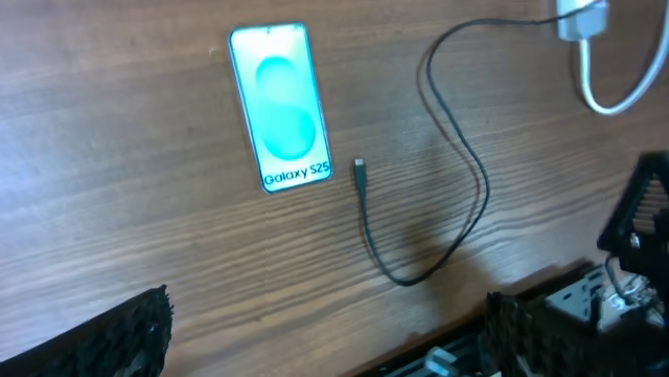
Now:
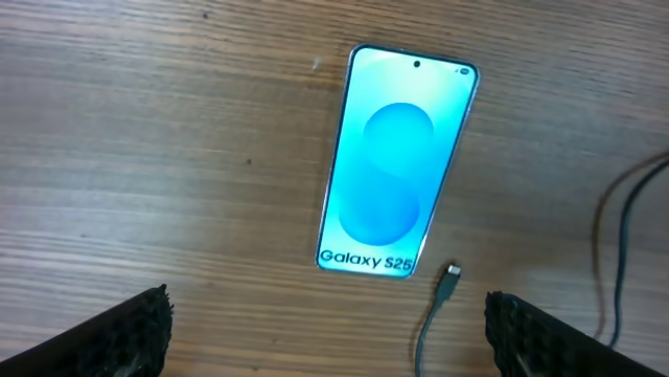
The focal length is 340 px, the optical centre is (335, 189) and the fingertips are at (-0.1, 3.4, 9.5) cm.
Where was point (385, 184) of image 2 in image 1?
[284, 113]
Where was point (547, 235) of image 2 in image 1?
[401, 117]
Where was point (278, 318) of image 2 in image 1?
[257, 257]
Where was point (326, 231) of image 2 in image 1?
[261, 161]
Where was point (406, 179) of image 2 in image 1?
[295, 104]
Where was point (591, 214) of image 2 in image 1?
[417, 95]
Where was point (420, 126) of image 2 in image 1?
[286, 67]
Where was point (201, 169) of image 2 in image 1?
[158, 147]
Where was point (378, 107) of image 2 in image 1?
[257, 64]
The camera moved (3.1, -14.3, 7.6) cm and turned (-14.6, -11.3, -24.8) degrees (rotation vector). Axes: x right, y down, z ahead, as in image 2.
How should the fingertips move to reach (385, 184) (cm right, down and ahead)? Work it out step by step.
Same point in image 1: (284, 113)
Lens distortion: small
With the camera's turn undone = (284, 113) rotated by (14.6, 11.3, 24.8) degrees = (408, 15)
Shift in y = 15 - 184 = -169 px
Pixels from centre = 15 - 189 = -174 px
Depth = (focal length * move down - pixels from centre * move ahead) / shift = (340 * (-14.3) - (-174) * 7.6) / (-169) = (-4862 - (-1322.4)) / (-169) = -3539.6 / (-169) = 20.9 cm
Right of the camera = (x - centre x) * depth / focal length = (385 - 335) * 20.9 / 340 = 3.1 cm
Down from the camera = (y - centre y) * depth / focal length = (184 - 189) * 20.9 / 340 = -0.3 cm
Offset = (right, down, depth) - fingertips = (3.1, -0.3, 20.9) - (-0.1, 3.4, 9.5) = (3.2, -3.7, 11.4) cm
Would closing now pinch that exact spot? no
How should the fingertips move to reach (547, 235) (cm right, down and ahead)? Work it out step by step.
Same point in image 1: (401, 117)
Lens distortion: small
With the camera's turn undone = (401, 117) rotated by (14.6, 11.3, 24.8) degrees = (531, 70)
Shift in y = 70 - 235 = -165 px
Pixels from centre = 70 - 189 = -119 px
Depth = (focal length * move down - pixels from centre * move ahead) / shift = (340 * (-14.3) - (-119) * 7.6) / (-165) = (-4862 - (-904.4)) / (-165) = -3957.6 / (-165) = 24.0 cm
Right of the camera = (x - centre x) * depth / focal length = (547 - 335) * 24.0 / 340 = 15.0 cm
Down from the camera = (y - centre y) * depth / focal length = (235 - 189) * 24.0 / 340 = 3.2 cm
Offset = (right, down, depth) - fingertips = (15.0, 3.2, 24.0) - (-0.1, 3.4, 9.5) = (15.1, -0.2, 14.5) cm
Would closing now pinch that exact spot? no
